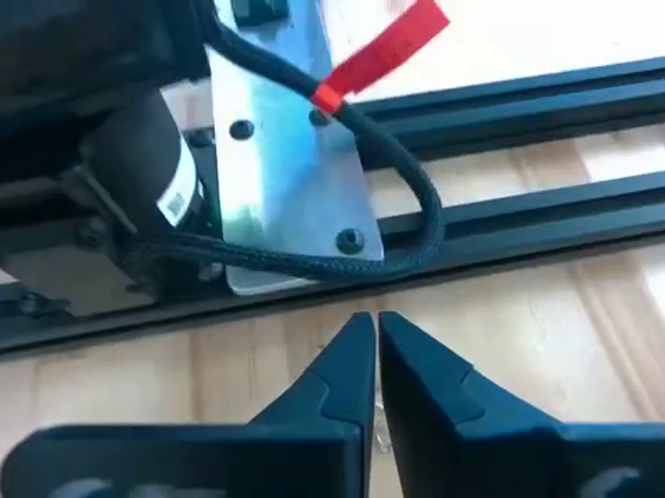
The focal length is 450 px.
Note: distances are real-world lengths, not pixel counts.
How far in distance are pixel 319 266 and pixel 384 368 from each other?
4.6 cm

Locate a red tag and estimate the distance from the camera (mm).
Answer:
[380,56], 151 mm

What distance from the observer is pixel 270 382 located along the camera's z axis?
15.3 centimetres

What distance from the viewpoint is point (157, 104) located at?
11.7cm

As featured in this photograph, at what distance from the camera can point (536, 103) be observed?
0.185 m

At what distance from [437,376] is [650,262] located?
0.475ft

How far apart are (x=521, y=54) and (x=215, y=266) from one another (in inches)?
7.16

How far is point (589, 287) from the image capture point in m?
0.166

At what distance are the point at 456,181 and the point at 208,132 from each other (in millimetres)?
101

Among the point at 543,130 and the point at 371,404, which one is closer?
the point at 371,404

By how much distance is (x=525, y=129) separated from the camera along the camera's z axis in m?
0.189

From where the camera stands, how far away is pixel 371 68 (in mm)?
153

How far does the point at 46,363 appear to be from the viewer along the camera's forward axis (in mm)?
158

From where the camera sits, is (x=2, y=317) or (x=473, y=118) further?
(x=473, y=118)

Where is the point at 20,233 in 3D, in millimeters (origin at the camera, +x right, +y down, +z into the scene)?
(-72, -4, 104)

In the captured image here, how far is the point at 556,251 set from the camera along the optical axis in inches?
6.68

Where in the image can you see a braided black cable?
[344,269]

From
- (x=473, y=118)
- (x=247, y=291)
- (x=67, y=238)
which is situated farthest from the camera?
(x=473, y=118)

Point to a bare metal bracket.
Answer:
[290,166]

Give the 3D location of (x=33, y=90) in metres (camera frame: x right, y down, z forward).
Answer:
(-0.043, -0.023, 0.064)
